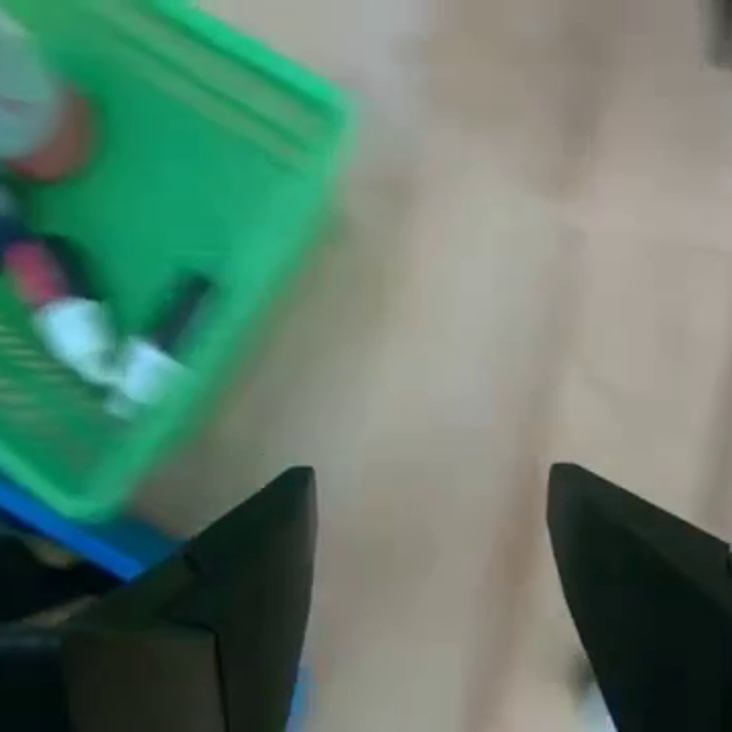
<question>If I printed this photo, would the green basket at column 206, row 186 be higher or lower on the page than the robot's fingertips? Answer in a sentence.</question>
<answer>The green basket at column 206, row 186 is higher in the photo.</answer>
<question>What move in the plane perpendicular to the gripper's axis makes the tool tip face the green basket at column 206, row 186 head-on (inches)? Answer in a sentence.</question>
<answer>Correction is 2.4 inches left and 1.6 inches up.</answer>
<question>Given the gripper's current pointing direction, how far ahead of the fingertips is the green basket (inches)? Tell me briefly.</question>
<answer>4.7 inches.</answer>
